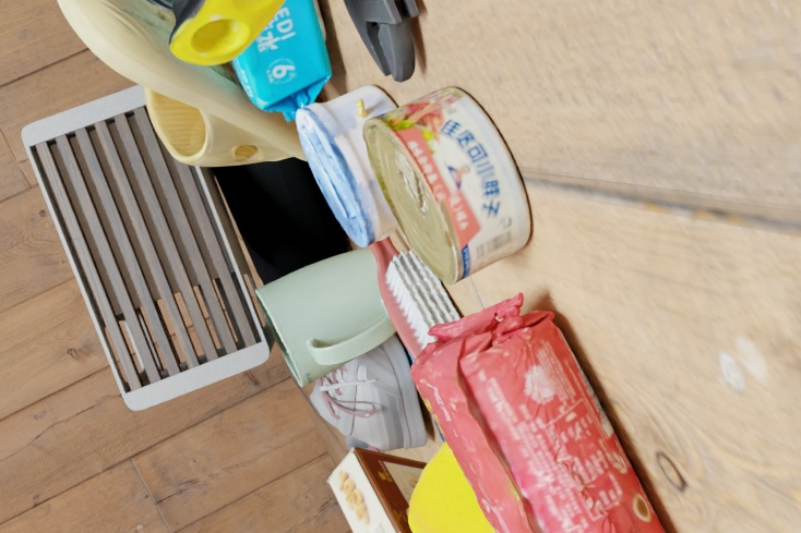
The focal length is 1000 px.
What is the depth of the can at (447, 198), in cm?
46.5
